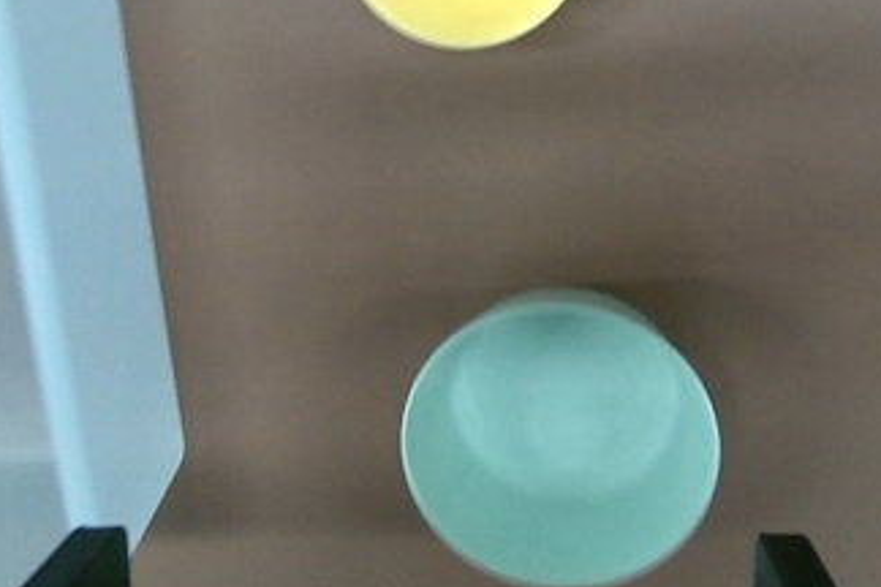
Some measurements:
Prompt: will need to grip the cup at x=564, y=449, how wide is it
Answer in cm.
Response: 11.9

